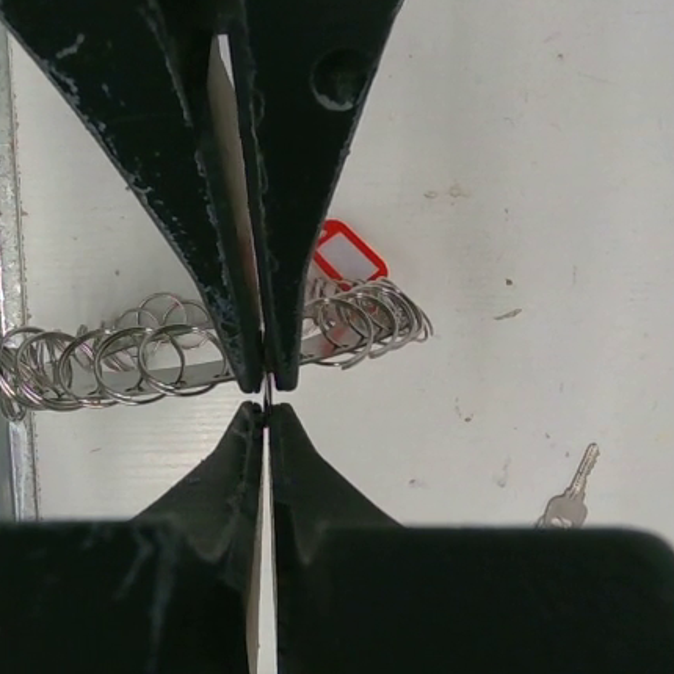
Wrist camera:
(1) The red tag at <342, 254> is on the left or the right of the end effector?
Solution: right
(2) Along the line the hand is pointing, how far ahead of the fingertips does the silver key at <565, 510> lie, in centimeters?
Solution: 5.9 centimetres
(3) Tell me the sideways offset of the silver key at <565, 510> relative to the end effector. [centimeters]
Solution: right 16.1 centimetres
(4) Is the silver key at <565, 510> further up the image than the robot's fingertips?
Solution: no
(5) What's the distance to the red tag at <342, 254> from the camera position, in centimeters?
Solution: 29.0 centimetres
